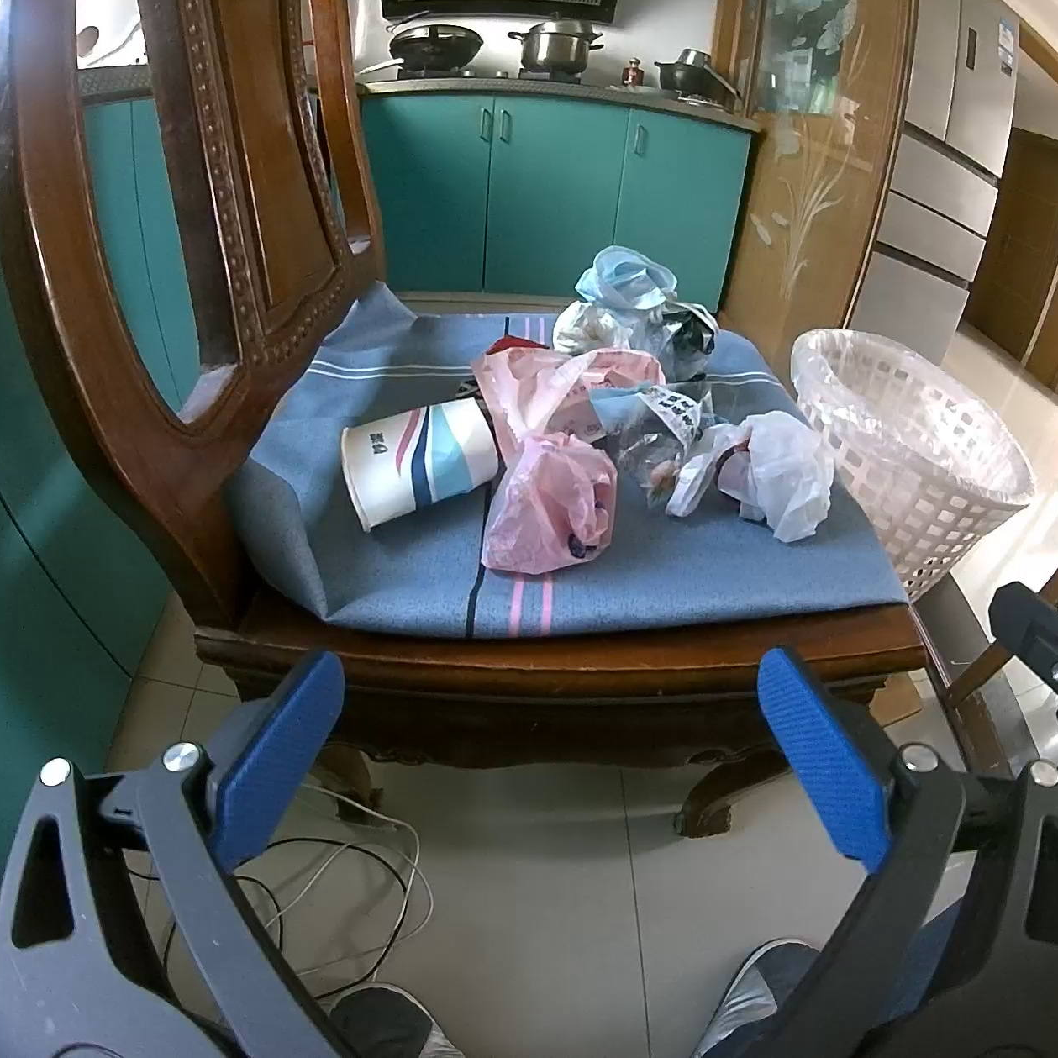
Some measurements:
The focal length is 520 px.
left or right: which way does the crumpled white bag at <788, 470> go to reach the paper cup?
left
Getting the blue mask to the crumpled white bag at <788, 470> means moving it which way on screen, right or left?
right
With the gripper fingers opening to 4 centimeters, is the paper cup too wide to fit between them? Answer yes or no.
yes
